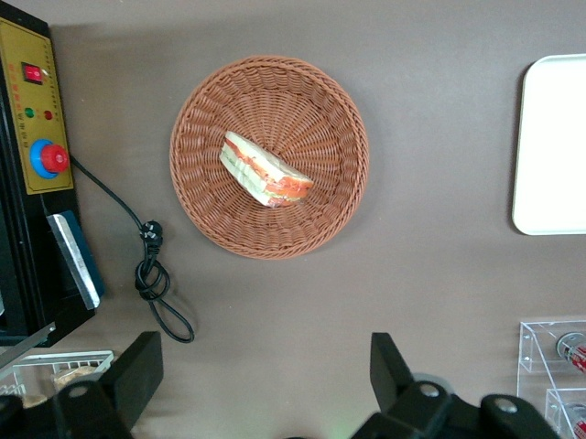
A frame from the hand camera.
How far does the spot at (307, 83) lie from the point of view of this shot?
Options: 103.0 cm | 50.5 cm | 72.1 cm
50.5 cm
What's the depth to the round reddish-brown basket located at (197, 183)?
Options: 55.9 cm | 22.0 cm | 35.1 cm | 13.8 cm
55.9 cm
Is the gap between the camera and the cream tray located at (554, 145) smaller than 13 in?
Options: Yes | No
No
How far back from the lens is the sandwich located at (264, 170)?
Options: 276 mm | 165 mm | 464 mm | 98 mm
464 mm
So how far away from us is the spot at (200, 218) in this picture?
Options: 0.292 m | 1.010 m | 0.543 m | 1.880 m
0.543 m
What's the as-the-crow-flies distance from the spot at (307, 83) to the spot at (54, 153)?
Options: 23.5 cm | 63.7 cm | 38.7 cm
38.7 cm
